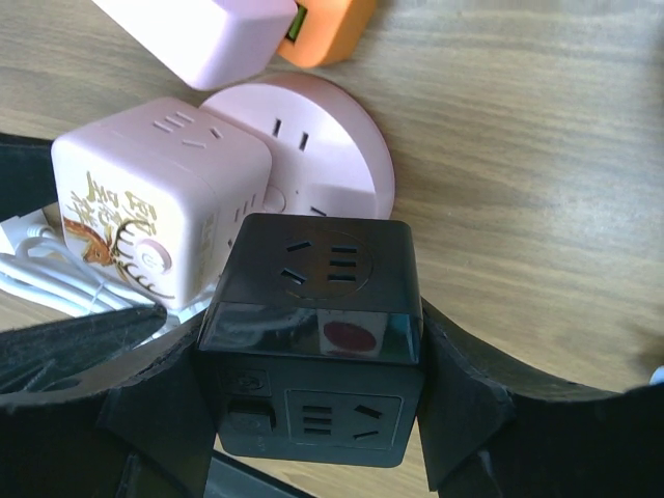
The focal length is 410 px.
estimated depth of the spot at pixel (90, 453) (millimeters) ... 63
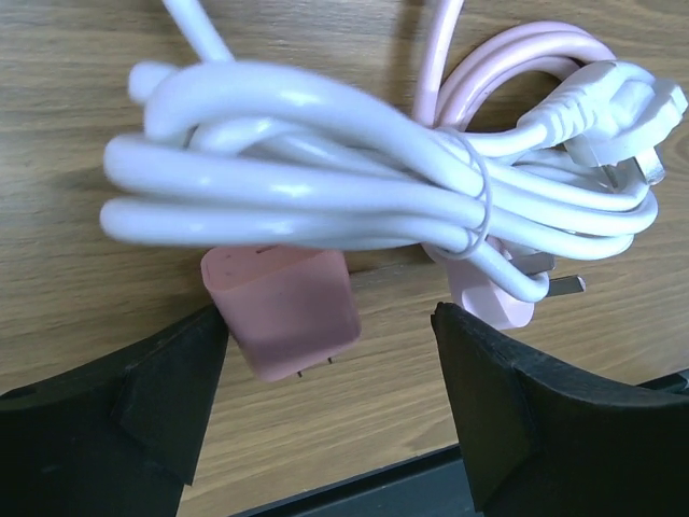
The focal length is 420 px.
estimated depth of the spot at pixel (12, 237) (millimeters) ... 115
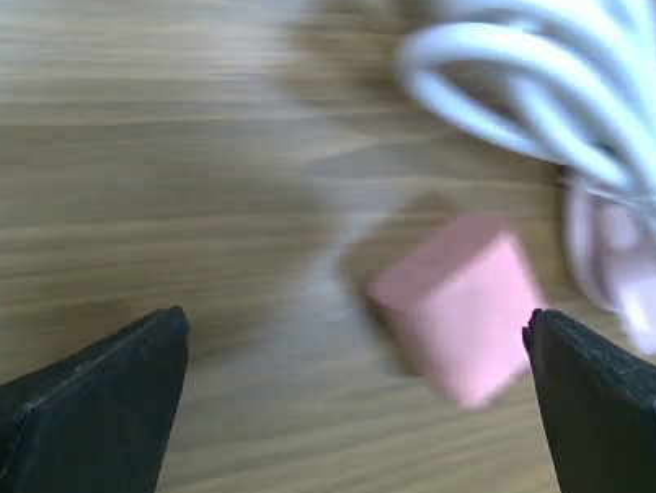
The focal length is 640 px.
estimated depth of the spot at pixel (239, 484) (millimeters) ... 188
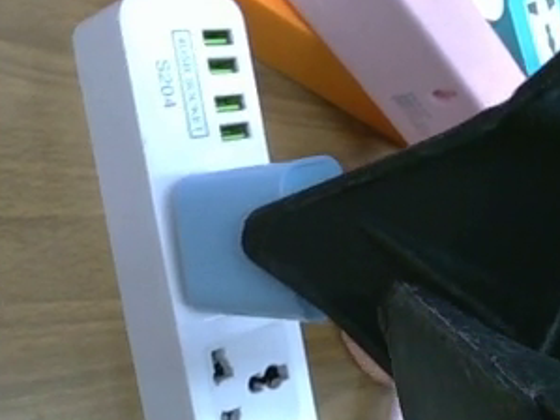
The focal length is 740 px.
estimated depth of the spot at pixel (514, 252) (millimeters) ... 145
